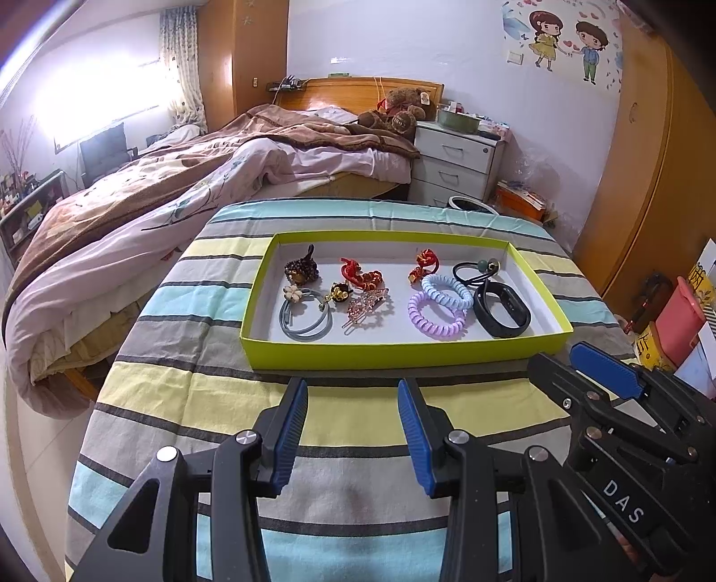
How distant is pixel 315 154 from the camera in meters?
0.875

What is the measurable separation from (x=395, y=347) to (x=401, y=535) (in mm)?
122

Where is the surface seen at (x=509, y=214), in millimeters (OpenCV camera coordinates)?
(816, -523, 1219)

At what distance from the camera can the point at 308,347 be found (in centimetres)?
17.5

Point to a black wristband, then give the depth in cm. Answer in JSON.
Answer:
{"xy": [501, 309], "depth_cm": 25.3}

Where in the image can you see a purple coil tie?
(436, 316)

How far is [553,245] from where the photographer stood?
1.237 feet

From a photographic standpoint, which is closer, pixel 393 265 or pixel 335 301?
pixel 335 301

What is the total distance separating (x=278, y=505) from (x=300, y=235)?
25.0 centimetres

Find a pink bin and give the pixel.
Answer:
(676, 323)

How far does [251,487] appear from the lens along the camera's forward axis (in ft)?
0.199

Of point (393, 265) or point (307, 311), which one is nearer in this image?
point (307, 311)

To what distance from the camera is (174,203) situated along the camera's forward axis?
1.680ft

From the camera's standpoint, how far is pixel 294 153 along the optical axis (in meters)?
0.799

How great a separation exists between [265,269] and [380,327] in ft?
0.386

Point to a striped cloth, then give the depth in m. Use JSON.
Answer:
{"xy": [358, 425], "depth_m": 0.171}

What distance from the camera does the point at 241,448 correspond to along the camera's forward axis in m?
0.070

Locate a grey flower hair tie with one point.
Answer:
[304, 309]

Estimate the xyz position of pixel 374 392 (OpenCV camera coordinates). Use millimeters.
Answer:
(13, 56, 189)

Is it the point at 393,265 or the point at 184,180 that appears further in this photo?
the point at 184,180

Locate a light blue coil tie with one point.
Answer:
[448,287]

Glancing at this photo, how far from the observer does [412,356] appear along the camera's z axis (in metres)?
0.189

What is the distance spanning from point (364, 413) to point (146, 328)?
0.217 m
